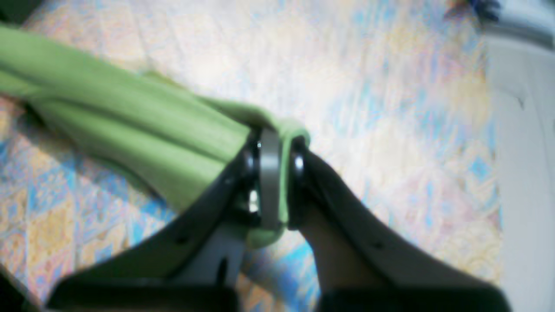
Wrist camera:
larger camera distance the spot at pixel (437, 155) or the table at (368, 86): The table at (368, 86).
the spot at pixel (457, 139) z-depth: 0.358 m.
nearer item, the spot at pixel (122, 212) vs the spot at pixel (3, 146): The spot at pixel (122, 212).
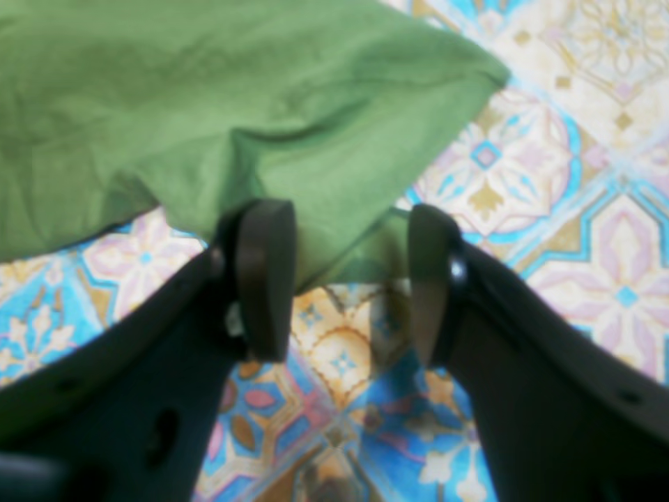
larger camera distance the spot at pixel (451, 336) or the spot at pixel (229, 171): The spot at pixel (229, 171).
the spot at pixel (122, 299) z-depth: 0.222 m.
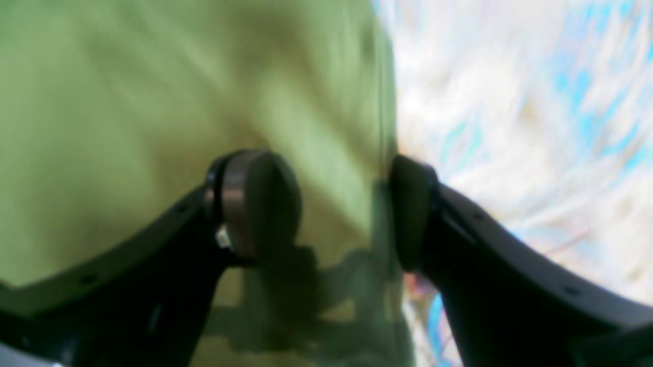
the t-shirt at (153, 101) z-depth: 0.121 m.
